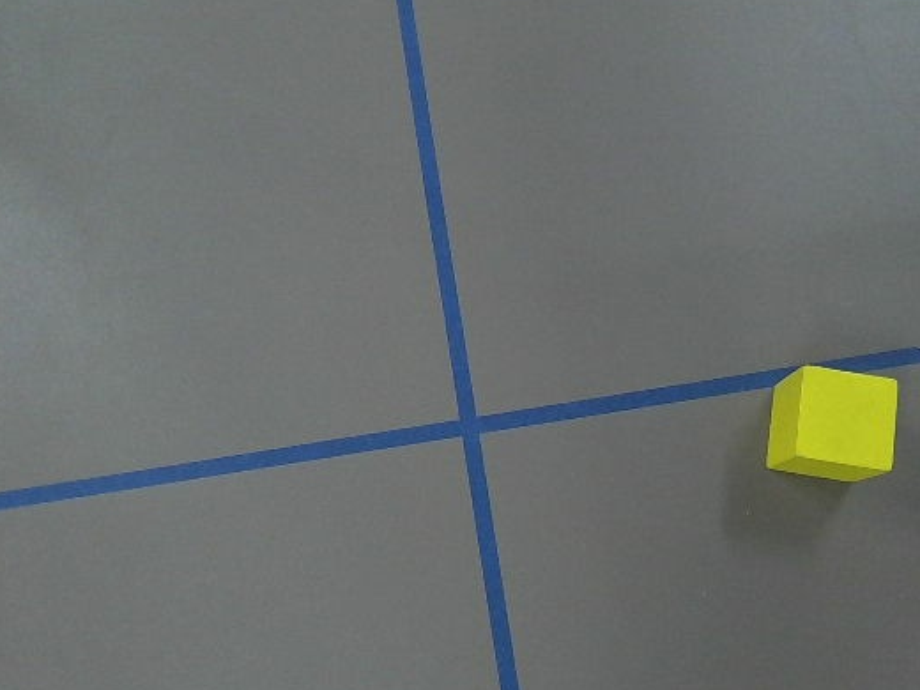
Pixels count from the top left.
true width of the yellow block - 6.5 cm
